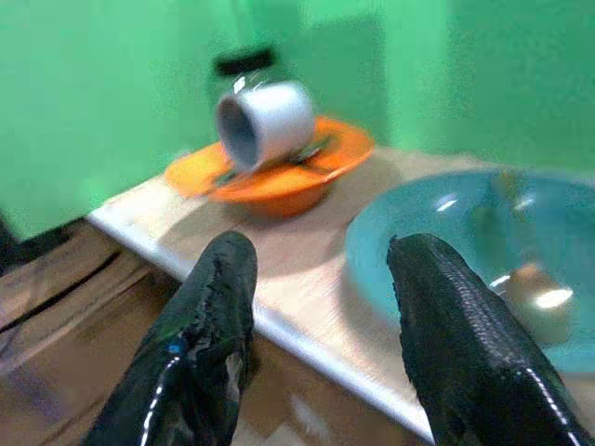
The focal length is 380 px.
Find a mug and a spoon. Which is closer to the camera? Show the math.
Mug: at (265, 123), depth ≈ 33.8 cm
Spoon: at (527, 282), depth ≈ 24.2 cm
Depths: 24.2 < 33.8
Closer to the camera: spoon
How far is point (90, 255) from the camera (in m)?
0.77
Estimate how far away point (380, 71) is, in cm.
45.6
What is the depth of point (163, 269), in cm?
38.9
